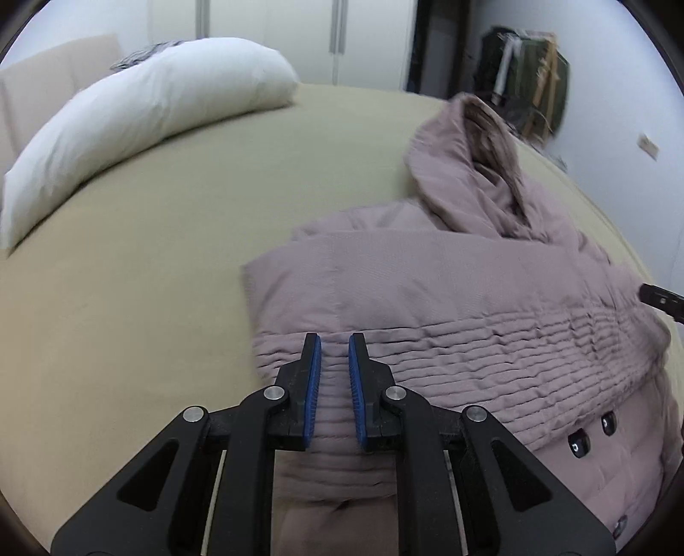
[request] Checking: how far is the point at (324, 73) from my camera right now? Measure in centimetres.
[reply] About 140.4 cm.
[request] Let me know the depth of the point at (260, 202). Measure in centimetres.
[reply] About 33.3 cm.
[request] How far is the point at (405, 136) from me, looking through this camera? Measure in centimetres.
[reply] About 56.6 cm.
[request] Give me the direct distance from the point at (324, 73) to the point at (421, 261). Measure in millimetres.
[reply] About 1860 mm.
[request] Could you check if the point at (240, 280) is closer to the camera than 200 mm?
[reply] No.
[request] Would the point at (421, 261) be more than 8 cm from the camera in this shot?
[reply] Yes.
